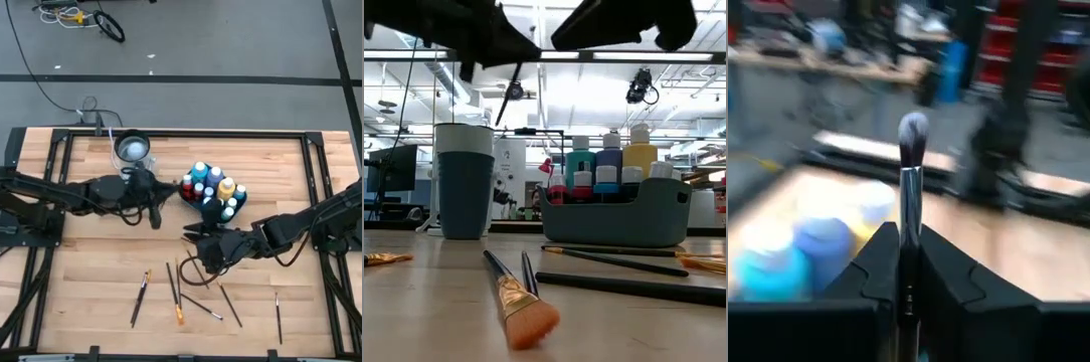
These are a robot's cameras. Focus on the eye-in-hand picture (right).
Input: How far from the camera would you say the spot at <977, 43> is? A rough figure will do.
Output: 154 in
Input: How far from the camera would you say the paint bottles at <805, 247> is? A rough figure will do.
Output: 10 in
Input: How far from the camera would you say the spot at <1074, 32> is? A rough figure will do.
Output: 146 in
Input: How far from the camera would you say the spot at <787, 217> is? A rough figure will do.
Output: 20 in
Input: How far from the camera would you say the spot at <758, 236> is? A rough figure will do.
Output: 9 in
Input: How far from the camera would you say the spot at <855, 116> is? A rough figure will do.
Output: 127 in
